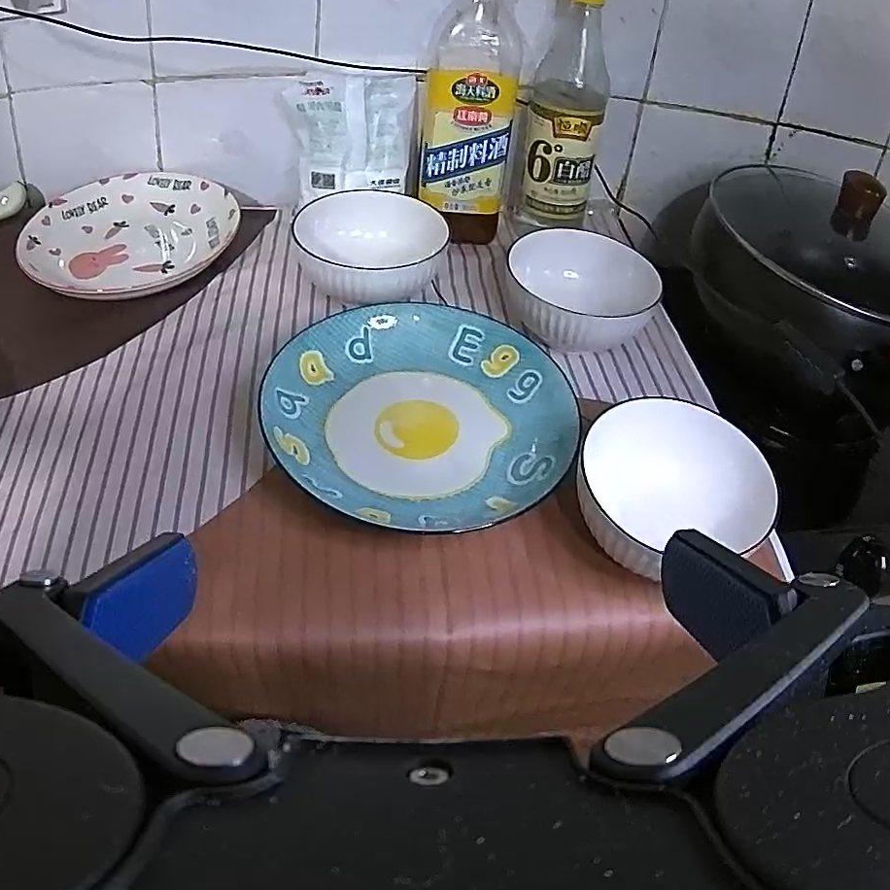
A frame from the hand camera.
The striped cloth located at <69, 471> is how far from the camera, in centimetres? 41.0
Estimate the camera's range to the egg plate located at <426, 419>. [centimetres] 46.5
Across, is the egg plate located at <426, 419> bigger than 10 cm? Yes
